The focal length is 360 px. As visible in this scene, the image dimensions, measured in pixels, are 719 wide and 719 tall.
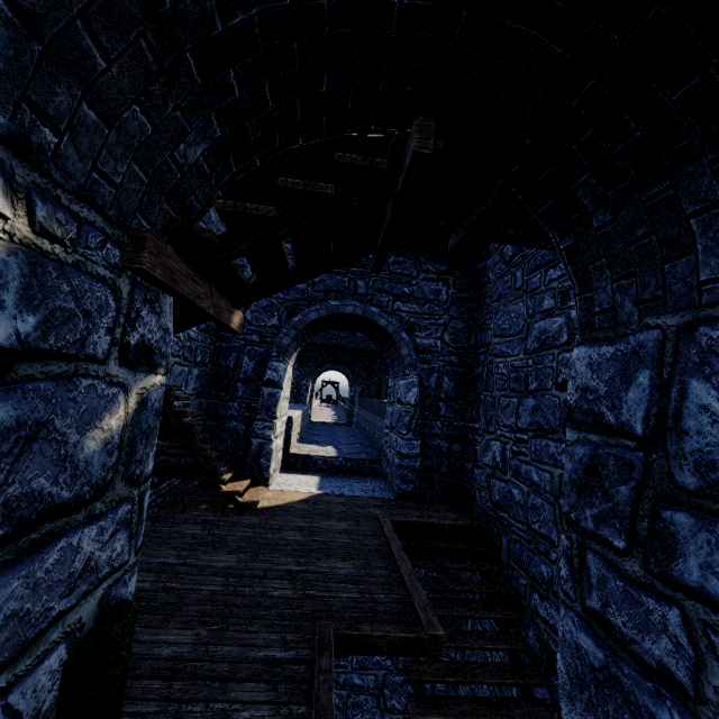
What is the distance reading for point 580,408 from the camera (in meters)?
2.46

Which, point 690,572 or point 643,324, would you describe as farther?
point 643,324

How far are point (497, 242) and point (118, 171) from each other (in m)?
4.26

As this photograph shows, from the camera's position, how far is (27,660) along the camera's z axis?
4.61ft

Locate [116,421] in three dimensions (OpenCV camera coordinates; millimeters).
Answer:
(-1242, 318, 1836)

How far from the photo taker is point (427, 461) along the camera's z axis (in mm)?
8328

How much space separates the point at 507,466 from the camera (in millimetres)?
6477

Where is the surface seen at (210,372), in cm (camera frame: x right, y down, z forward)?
(-326, 28, 788)

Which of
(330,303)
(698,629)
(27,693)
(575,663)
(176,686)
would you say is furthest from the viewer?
(330,303)

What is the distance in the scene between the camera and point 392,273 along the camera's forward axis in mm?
8672

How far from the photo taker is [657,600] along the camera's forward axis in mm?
1778

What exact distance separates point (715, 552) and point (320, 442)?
11.8 metres

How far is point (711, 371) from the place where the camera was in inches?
64.5

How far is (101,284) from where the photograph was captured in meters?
1.61

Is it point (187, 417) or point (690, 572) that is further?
point (187, 417)

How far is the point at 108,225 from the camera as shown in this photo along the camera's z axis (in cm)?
162

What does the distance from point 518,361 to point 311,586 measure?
16.0 feet

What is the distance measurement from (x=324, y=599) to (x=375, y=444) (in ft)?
26.5

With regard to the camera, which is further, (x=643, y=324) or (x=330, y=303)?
(x=330, y=303)

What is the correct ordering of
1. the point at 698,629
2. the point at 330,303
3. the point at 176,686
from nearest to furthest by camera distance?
the point at 698,629 < the point at 176,686 < the point at 330,303

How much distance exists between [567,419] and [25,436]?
3014 mm

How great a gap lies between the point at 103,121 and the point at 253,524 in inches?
226

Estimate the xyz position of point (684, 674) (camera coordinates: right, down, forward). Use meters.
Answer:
(1.46, 1.42, 1.62)
